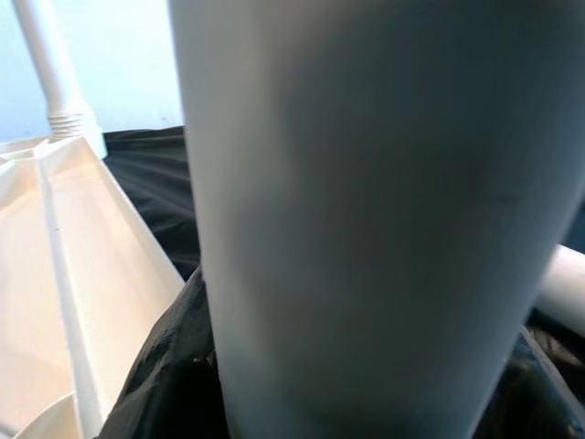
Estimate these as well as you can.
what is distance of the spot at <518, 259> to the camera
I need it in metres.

0.055 meters

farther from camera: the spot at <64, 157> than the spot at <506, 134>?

yes

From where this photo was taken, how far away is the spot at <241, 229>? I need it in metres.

0.052 meters

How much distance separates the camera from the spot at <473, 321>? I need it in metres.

0.054 meters

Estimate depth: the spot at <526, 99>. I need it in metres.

0.043 meters

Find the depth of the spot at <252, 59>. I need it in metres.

0.044 meters

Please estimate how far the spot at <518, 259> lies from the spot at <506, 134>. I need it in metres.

0.021 meters

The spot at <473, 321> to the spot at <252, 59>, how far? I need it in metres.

0.048 meters

